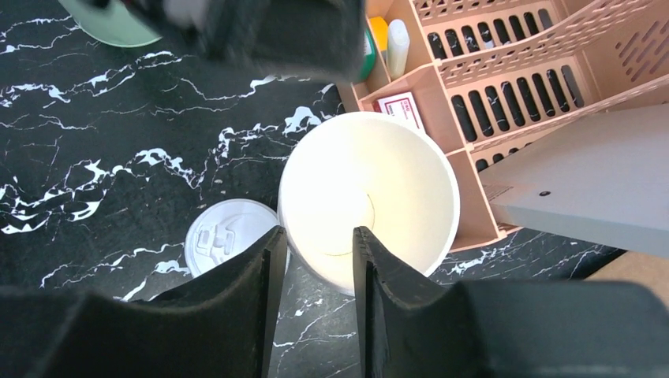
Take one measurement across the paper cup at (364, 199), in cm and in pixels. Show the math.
Real size ≈ 8.7 cm
Edges: (280, 221), (455, 177)
Size in the image = √((455 − 280)² + (221 − 177)²) = 180 px
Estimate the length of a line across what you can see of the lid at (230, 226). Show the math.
Real size ≈ 7.8 cm
Edges: (185, 252), (267, 206)
Size in the image = √((267 − 185)² + (252 − 206)²) = 94 px
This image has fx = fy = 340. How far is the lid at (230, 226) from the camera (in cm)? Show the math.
Depth = focal length × real size ÷ size in the image = 340 × 7.8 ÷ 94 = 28.2 cm
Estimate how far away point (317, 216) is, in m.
0.19
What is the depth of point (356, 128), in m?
0.17
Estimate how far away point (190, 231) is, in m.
0.30
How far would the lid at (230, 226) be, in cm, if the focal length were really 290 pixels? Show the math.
Depth = focal length × real size ÷ size in the image = 290 × 7.8 ÷ 94 = 24.1 cm
